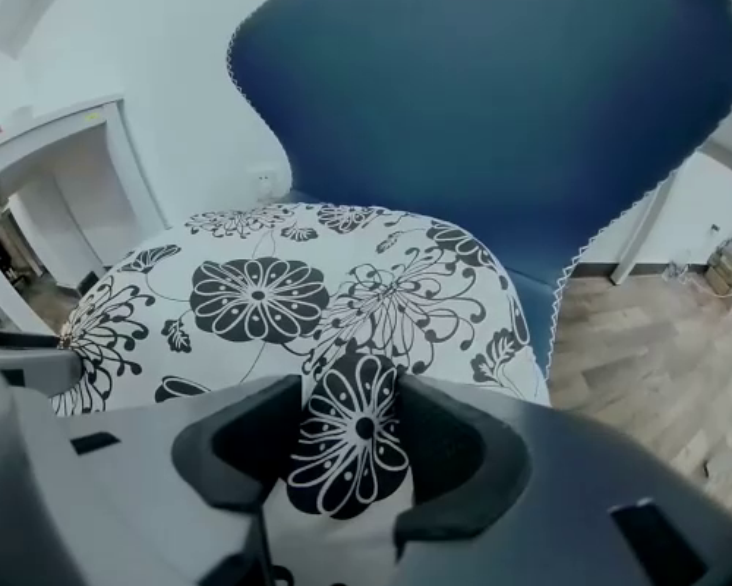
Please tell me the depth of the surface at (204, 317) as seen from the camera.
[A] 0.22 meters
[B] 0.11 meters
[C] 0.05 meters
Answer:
[B]
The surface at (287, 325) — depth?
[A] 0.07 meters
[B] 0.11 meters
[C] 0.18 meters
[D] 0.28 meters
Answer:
[B]
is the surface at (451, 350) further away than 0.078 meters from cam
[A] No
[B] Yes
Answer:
[B]
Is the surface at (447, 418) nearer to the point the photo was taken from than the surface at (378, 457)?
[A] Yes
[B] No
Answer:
[A]
